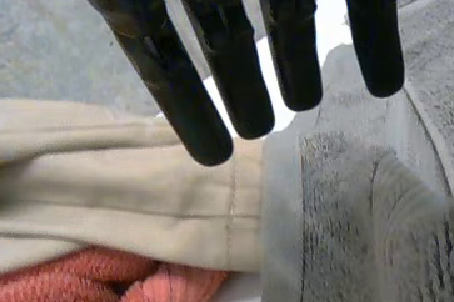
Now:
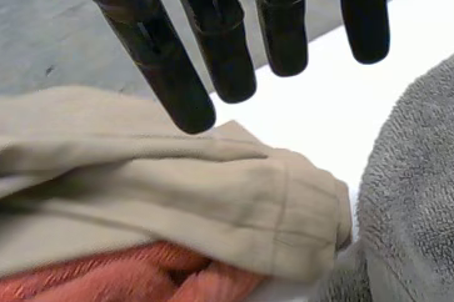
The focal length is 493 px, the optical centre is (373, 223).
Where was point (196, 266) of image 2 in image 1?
[142, 272]
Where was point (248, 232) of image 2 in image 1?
[193, 223]
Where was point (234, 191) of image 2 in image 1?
[169, 177]
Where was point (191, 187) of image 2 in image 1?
[117, 180]
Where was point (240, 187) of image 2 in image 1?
[176, 172]
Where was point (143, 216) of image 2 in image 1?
[62, 222]
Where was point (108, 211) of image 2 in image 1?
[18, 222]
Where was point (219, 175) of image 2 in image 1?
[149, 161]
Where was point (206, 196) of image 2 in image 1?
[136, 187]
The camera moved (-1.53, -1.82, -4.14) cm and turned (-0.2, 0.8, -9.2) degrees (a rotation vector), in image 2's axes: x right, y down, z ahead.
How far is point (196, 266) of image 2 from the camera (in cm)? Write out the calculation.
Match in image 1: (142, 272)
Lens distortion: small
With the camera's turn undone = (142, 272) rotated by (0.2, -0.8, 9.2) degrees = (129, 232)
Disparity in x = 129 - 196 = -67 px
Pixels from centre = 129 - 373 = -244 px
Depth = (focal length * move right - pixels from centre * move ahead) / disparity = (493 * (-1.53) - (-244) * (-4.14)) / (-67) = (-754.29 - 1010.16) / (-67) = -1764.45 / (-67) = 26.3 cm
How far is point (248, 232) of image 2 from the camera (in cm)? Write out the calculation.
Match in image 1: (193, 223)
Lens distortion: small
With the camera's turn undone = (193, 223) rotated by (0.2, -0.8, 9.2) degrees = (188, 192)
Disparity in x = 188 - 248 = -60 px
Pixels from centre = 188 - 373 = -185 px
Depth = (focal length * move right - pixels from centre * move ahead) / disparity = (493 * (-1.53) - (-185) * (-4.14)) / (-60) = (-754.29 - 765.9) / (-60) = -1520.19 / (-60) = 25.3 cm
